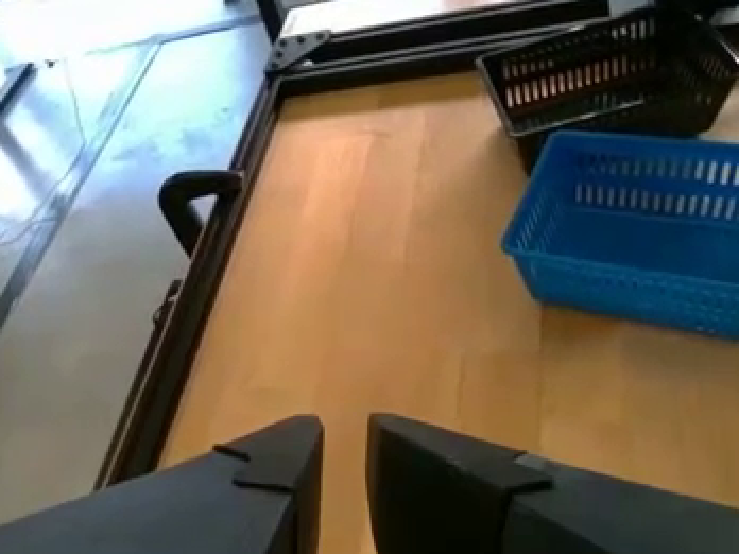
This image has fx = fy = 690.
does the tool need to go right to center on the bright blue basket near x=665, y=226
A: Yes B: No
A: Yes
Forward gap along the gripper's pointing direction between gripper tips and the bright blue basket near x=665, y=226?
A: 7.4 inches B: 14.6 inches C: 3.7 inches
B: 14.6 inches
